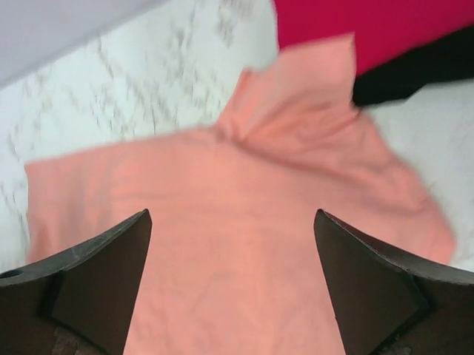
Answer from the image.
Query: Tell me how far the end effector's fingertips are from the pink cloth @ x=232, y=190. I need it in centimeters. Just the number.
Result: 24.9
